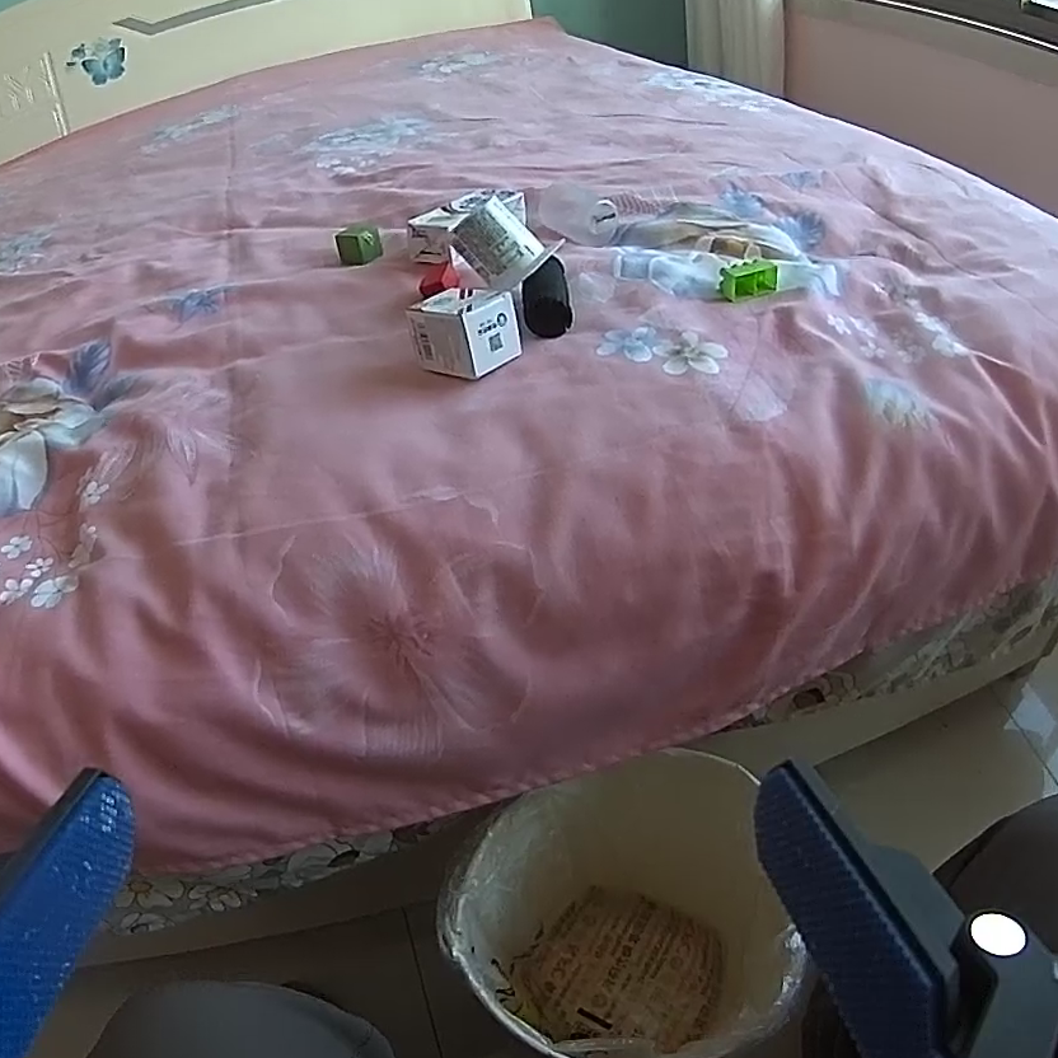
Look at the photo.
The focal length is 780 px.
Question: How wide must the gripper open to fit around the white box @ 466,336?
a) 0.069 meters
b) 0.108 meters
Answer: a)

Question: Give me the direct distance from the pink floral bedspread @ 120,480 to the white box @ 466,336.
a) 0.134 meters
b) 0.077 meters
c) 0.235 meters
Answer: c)

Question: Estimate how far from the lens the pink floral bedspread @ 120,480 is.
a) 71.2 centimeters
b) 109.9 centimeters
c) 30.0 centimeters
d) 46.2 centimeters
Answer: d)

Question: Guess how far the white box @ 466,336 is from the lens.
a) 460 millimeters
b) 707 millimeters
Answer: a)

